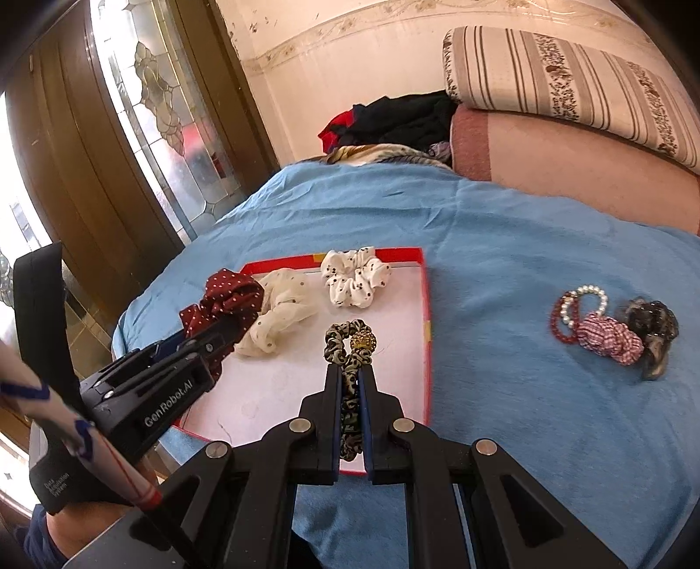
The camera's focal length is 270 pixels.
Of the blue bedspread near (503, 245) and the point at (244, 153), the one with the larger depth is the point at (244, 153).
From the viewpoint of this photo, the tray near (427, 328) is ten inches away.
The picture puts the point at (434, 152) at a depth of twenty-three inches.
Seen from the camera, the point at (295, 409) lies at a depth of nine inches.
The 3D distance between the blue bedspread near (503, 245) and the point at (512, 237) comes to one inch.
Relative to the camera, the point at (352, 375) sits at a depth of five inches.
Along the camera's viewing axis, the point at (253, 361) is twelve inches out.
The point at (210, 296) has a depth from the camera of seven inches.
